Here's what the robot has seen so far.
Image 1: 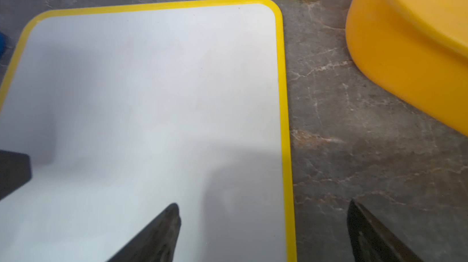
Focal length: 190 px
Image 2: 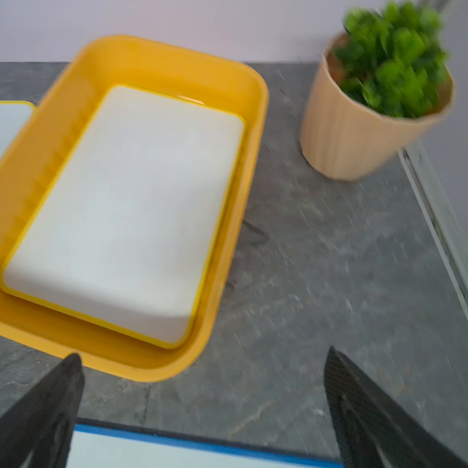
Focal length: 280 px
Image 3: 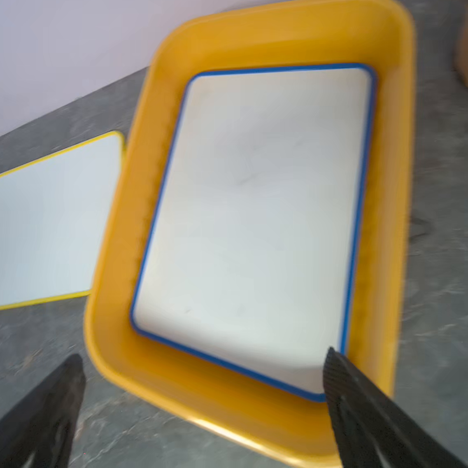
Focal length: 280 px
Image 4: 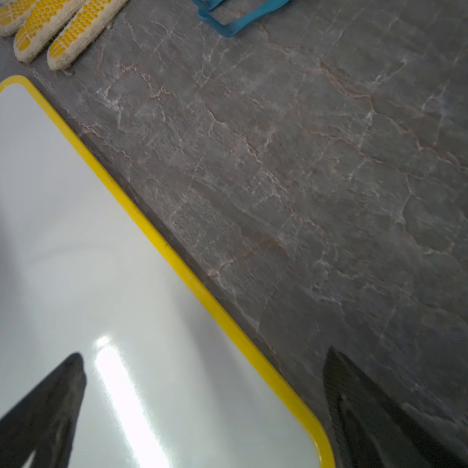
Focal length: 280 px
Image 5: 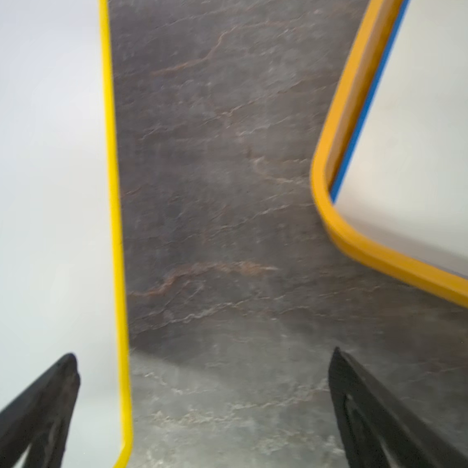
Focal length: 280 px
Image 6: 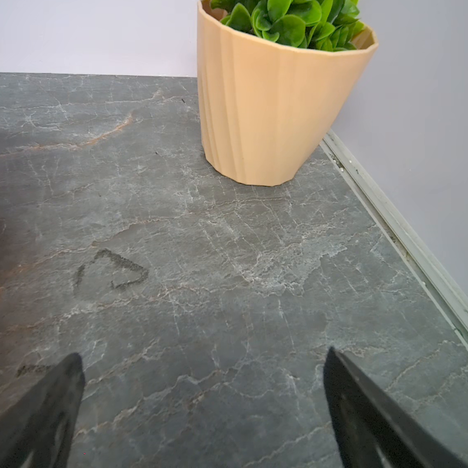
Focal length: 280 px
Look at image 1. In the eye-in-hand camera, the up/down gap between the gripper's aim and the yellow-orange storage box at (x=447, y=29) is 8.1 cm up.
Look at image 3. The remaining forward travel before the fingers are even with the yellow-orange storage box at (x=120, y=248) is 18.6 cm.
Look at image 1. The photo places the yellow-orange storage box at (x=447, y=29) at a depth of 6.5 cm.
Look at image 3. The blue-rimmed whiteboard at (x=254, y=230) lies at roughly 28.7 cm from the camera.
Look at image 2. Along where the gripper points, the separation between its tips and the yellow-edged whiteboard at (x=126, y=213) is 23.8 cm.
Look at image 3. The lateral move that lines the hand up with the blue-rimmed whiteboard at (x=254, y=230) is 5.1 cm right.
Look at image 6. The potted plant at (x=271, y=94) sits 18.9 cm from the camera.
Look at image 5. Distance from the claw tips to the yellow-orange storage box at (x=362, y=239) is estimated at 12.1 cm.
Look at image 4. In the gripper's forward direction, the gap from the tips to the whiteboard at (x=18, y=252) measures 7.9 cm.
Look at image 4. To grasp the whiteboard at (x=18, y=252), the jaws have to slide left.
